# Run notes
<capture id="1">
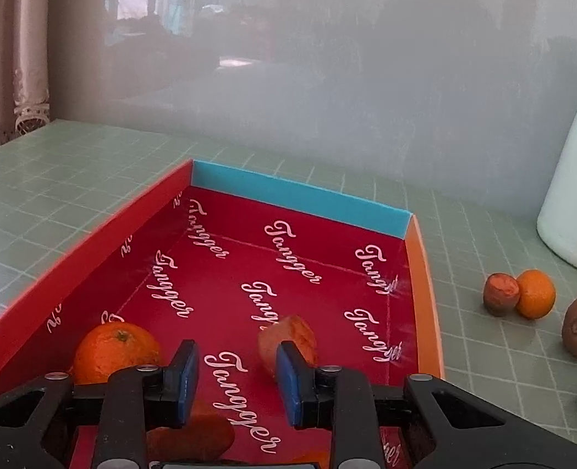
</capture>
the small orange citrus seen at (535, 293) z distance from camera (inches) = 11.0
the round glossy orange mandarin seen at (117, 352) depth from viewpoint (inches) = 5.9
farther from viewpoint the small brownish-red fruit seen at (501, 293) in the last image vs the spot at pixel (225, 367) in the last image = small brownish-red fruit seen at (501, 293) in the last image
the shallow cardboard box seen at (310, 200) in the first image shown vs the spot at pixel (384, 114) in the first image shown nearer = shallow cardboard box seen at (310, 200) in the first image shown
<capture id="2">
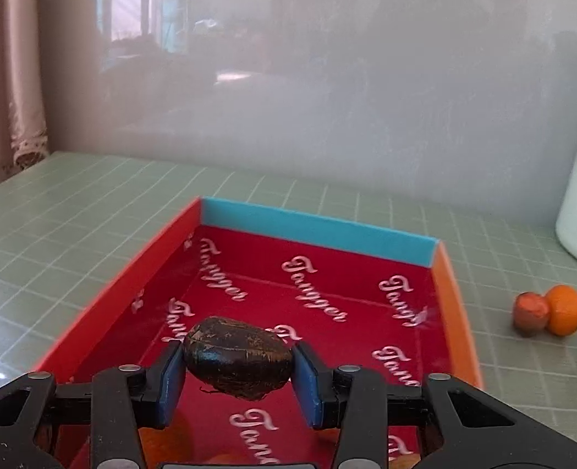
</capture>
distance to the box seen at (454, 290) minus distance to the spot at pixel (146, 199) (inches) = -7.8
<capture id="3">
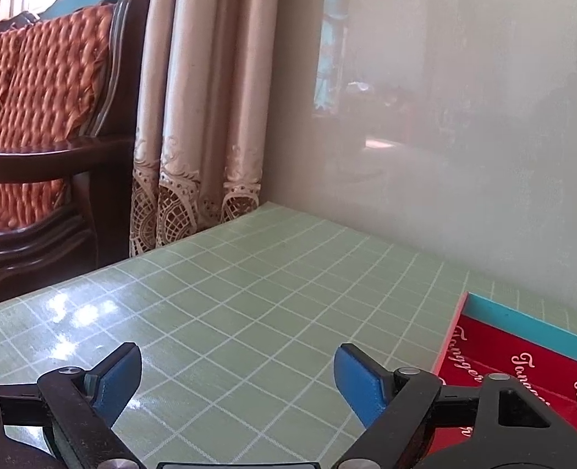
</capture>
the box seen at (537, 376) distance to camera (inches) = 11.6
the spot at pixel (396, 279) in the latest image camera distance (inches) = 18.1
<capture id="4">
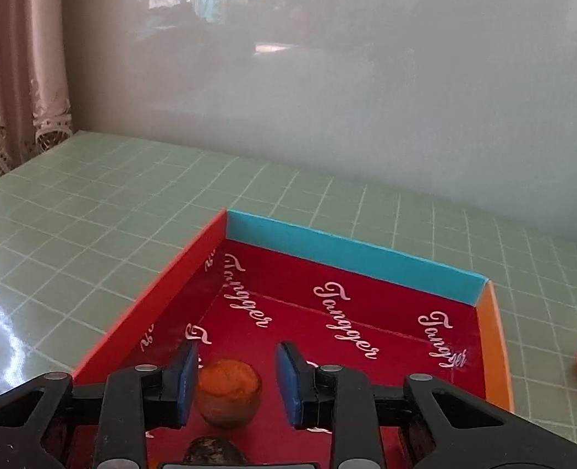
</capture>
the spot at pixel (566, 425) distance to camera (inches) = 7.7
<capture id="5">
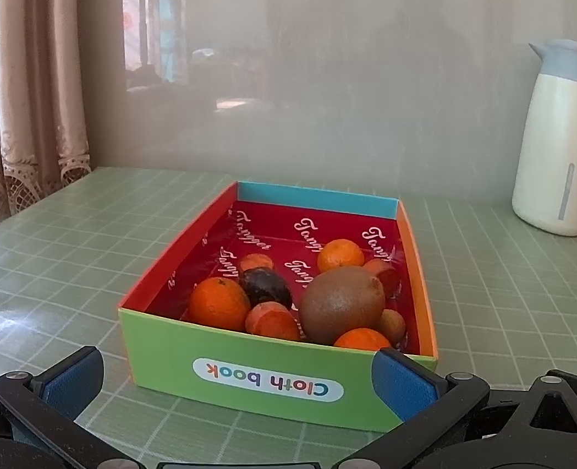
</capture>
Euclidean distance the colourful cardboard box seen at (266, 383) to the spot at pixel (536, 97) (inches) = 20.7
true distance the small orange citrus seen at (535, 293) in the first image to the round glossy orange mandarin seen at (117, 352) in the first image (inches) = 11.6
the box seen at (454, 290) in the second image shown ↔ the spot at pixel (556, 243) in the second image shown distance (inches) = 12.5
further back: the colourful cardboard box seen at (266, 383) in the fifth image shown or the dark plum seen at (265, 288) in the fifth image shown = dark plum
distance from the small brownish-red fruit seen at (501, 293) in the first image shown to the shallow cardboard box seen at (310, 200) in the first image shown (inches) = 6.3
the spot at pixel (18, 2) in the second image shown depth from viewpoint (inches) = 16.6
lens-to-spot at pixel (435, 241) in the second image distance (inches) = 10.1
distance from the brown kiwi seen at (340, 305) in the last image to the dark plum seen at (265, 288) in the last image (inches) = 2.2
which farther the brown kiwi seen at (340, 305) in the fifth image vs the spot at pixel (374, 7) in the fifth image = spot at pixel (374, 7) in the fifth image
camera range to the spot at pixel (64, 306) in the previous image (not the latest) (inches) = 9.3
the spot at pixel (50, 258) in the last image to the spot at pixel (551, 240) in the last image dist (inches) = 23.8
